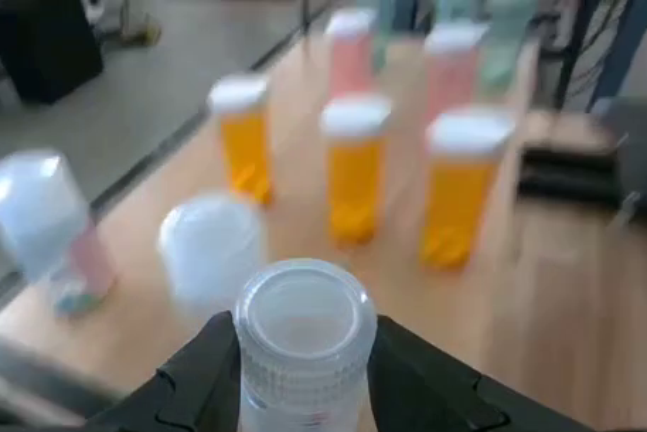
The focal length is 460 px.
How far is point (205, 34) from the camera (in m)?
3.666
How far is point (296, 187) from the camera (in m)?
0.260
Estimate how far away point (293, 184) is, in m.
0.262
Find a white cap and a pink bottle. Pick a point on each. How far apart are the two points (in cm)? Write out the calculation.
White cap: pixel (356, 114), depth ≈ 18.4 cm
Pink bottle: pixel (348, 27), depth ≈ 26.8 cm
Gap across the image ≈ 7.8 cm
Depth gap = 26.8 - 18.4 = 8.4 cm
Total distance = √(gap across the image² + depth gap²) = √(7.8² + 8.4²) = 11.5 cm
